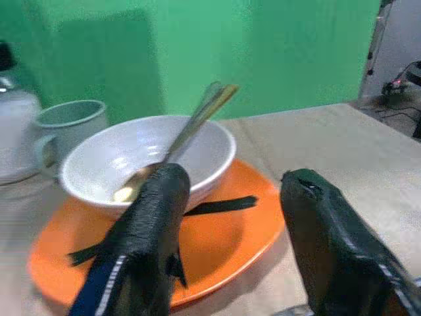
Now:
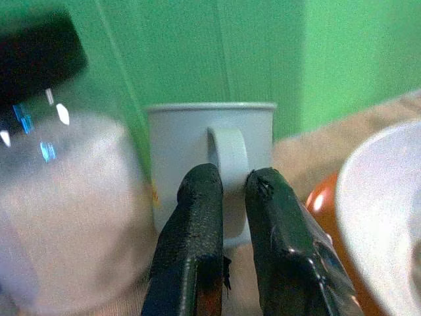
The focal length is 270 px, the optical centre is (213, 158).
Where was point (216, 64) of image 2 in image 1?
[92, 69]
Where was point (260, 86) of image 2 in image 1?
[122, 87]
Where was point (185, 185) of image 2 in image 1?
on the gripper
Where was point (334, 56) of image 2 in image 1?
[173, 79]
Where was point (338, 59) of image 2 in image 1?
[177, 81]
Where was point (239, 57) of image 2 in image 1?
[106, 68]
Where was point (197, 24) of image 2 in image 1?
[79, 46]
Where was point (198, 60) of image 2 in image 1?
[81, 65]
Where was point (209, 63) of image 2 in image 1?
[87, 68]
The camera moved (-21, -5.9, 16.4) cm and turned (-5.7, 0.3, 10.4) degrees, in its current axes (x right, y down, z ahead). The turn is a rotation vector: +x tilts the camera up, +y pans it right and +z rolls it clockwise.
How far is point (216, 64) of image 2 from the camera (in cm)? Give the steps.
In image 1: (92, 69)
Lens distortion: small
Without the rotation = (92, 69) rotated by (5.7, -0.3, -10.4) degrees = (69, 63)
Disparity in x = 69 - 216 = -147 px
Pixels from centre = 69 - 213 = -144 px
Depth = (focal length * move right - pixels from centre * move ahead) / disparity = (270 * (-21) - (-144) * 16.4) / (-147) = (-5670 - (-2361.6)) / (-147) = -3308.4 / (-147) = 22.5 cm
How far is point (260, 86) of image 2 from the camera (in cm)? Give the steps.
In image 1: (122, 87)
Lens distortion: small
Without the rotation = (122, 87) rotated by (5.7, -0.3, -10.4) degrees = (104, 76)
Disparity in x = 104 - 260 = -156 px
Pixels from centre = 104 - 213 = -109 px
Depth = (focal length * move right - pixels from centre * move ahead) / disparity = (270 * (-21) - (-109) * 16.4) / (-156) = (-5670 - (-1787.6)) / (-156) = -3882.4 / (-156) = 24.9 cm
